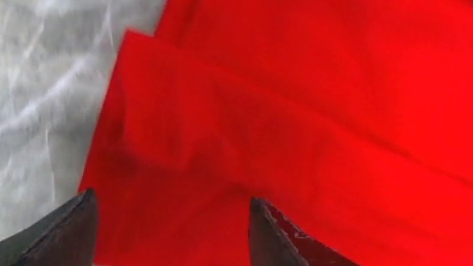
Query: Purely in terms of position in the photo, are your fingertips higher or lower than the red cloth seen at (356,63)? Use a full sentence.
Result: In the photo, the fingertips appear lower than the red cloth seen at (356,63).
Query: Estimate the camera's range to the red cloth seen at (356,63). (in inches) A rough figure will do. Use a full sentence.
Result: Relative to the camera, the red cloth sits at a depth of 7 inches.
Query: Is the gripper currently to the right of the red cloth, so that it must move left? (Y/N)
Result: N.
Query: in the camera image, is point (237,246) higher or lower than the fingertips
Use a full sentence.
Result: Point (237,246) is lower in the camera image.
